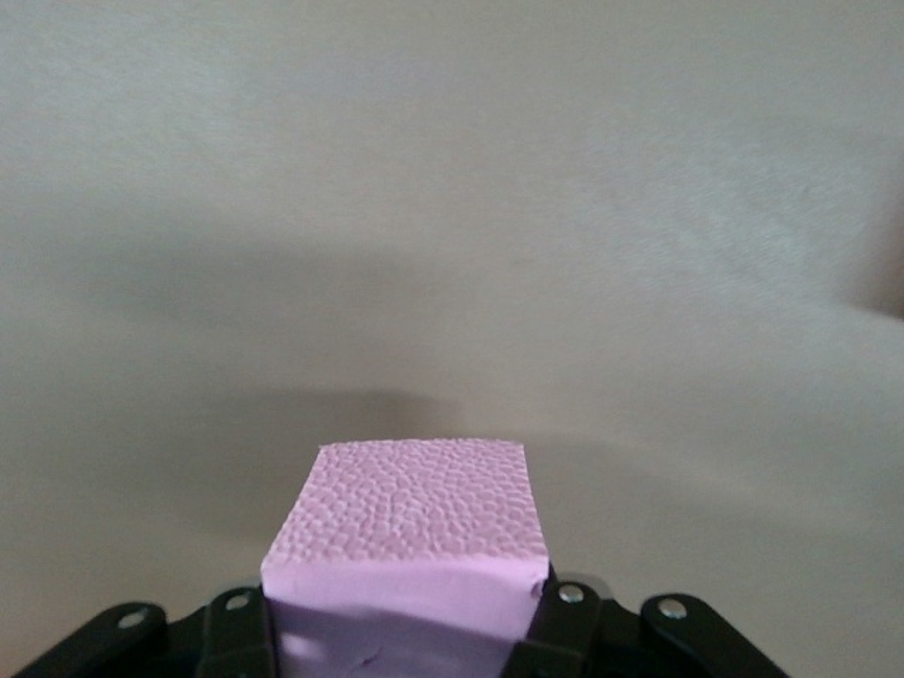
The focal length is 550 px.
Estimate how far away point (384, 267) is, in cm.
22.0
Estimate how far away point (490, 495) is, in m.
0.132
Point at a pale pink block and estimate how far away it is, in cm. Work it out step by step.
Position in the image: (406, 565)
Edge pixels: (264, 558), (547, 558)
Size in pixels = 547 - 264 = 283 px
Physical size ≈ 5.7 cm
Distance from the camera = focal length × physical size / size in pixels = 550 × 5.7 / 283 = 11.1 cm
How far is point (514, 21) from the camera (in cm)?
20.2
